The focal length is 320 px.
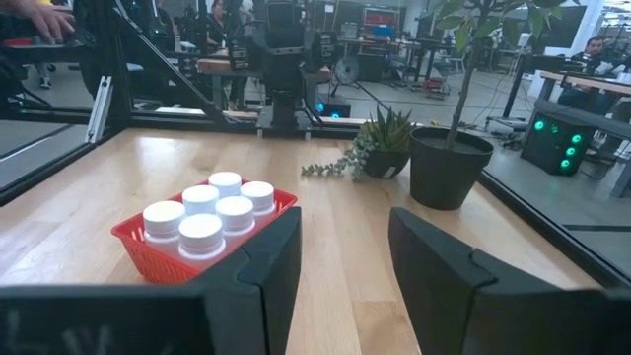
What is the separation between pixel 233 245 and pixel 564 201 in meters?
2.702

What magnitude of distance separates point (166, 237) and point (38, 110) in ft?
2.138

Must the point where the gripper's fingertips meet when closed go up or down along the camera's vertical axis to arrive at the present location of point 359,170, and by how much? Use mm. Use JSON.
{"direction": "up", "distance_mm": 33}

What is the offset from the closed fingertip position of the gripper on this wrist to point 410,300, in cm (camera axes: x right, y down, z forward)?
(1.5, 1.5, -2.1)

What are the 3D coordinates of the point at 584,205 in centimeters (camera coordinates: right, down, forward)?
(189.2, 19.0, 223.5)

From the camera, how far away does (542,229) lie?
44.3 cm

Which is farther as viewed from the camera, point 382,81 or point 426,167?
point 382,81

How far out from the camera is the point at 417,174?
19.28 inches

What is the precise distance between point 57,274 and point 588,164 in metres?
3.725

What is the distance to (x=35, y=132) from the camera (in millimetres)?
619

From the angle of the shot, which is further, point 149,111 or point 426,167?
point 149,111

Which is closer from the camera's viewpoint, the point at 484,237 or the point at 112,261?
the point at 112,261

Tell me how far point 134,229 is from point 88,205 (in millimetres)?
178

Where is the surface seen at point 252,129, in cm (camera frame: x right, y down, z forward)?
(-14.5, -11.2, 72.8)

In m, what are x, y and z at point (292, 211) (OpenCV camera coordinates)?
(-0.008, 0.011, 0.105)

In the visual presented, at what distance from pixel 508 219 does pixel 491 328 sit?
1.623ft

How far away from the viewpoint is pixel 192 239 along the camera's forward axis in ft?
0.859

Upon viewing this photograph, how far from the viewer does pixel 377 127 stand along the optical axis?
538 millimetres

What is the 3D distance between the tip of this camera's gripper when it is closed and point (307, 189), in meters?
0.400

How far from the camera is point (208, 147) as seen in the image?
632mm

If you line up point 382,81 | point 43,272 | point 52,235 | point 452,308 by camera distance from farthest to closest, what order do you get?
1. point 382,81
2. point 52,235
3. point 43,272
4. point 452,308

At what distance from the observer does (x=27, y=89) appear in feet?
2.240

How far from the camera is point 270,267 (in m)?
0.067

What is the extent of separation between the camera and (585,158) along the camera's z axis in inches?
112.66

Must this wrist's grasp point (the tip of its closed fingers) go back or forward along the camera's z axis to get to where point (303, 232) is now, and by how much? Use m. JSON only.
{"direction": "forward", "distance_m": 0.296}

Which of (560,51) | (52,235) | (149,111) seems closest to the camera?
(52,235)

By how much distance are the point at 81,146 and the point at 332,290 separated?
1.755 ft
